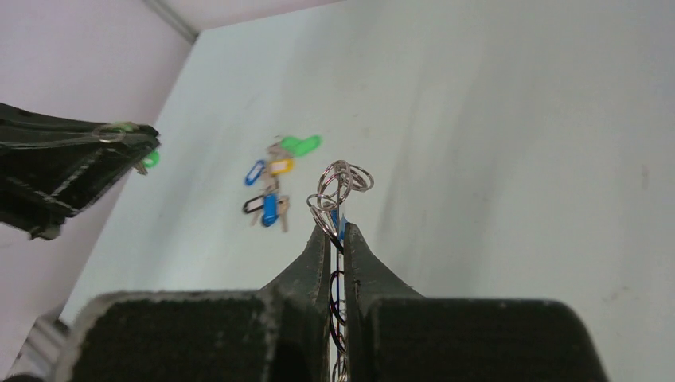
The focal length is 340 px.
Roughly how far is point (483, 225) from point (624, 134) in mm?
162

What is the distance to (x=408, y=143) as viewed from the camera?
0.45 m

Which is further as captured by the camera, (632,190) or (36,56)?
(36,56)

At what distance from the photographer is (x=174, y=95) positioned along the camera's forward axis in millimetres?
785

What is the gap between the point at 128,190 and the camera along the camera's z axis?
0.72 m

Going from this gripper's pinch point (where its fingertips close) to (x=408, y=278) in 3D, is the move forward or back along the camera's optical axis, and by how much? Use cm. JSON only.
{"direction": "forward", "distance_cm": 23.1}

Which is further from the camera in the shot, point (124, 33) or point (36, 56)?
point (124, 33)

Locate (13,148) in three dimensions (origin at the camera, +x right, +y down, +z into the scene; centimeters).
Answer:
(-20.7, -2.8, 21.5)

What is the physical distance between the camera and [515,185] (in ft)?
1.20

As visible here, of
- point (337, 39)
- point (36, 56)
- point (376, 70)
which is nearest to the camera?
point (376, 70)

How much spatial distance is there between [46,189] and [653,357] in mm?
475

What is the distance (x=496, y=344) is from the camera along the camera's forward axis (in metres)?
0.03

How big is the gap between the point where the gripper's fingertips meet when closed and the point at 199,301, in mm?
116

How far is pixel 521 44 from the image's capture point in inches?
16.77

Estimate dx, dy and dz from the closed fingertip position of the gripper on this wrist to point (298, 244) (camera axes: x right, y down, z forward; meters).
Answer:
(-0.057, 0.054, 0.318)

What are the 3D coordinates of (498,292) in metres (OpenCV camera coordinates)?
(0.156, 0.098, 0.334)

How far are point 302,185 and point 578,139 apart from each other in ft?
1.12

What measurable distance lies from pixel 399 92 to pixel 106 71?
0.66m

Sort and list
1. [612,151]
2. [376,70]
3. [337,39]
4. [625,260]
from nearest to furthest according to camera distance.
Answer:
1. [625,260]
2. [612,151]
3. [376,70]
4. [337,39]

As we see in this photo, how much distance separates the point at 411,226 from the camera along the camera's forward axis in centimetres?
40.3

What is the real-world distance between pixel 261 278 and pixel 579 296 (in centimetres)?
36.7

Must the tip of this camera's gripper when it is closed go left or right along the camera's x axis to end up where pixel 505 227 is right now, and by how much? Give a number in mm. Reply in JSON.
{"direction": "right", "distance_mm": 172}

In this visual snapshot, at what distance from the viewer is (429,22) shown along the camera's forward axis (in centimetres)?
51.0

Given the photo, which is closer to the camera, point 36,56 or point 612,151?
point 612,151

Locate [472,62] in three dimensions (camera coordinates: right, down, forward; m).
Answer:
(0.174, -0.171, 0.449)

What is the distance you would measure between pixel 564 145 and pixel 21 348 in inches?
39.20

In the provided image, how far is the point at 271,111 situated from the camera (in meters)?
0.60
